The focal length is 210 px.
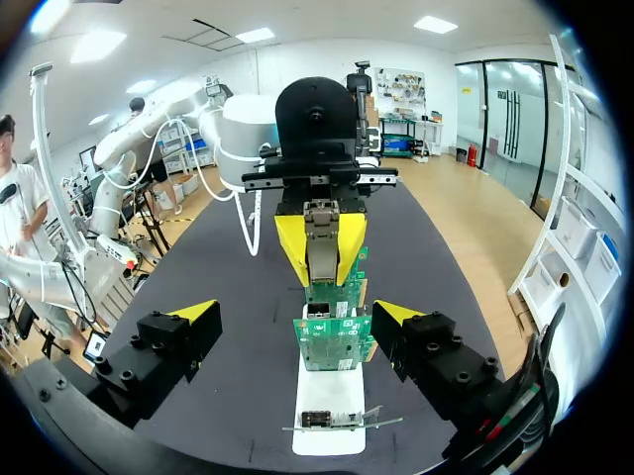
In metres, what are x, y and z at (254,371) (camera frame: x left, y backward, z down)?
(0.066, -0.224, 0.185)

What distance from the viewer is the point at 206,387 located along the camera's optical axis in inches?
7.80

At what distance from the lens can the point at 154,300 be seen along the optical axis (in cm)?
33.3

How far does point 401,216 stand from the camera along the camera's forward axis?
49.2 centimetres

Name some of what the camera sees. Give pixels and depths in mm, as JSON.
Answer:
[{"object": "small silver optical module", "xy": [319, 238], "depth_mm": 90}]

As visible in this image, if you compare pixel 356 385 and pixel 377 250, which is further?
pixel 377 250

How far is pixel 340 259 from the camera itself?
4.33 inches

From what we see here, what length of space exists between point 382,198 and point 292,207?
0.50 m

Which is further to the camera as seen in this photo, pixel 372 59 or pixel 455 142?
pixel 455 142

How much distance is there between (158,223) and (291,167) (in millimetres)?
1624

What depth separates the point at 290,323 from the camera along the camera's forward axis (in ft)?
0.95

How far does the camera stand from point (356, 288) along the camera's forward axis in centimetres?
22.1

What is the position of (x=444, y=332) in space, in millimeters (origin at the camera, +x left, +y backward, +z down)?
(-52, -58, 38)

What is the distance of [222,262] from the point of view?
423 mm

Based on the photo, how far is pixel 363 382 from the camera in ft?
0.62

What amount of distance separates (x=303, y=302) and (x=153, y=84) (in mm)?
5677

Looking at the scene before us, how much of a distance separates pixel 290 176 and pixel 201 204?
2809 mm

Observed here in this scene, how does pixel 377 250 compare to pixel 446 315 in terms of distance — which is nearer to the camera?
pixel 446 315
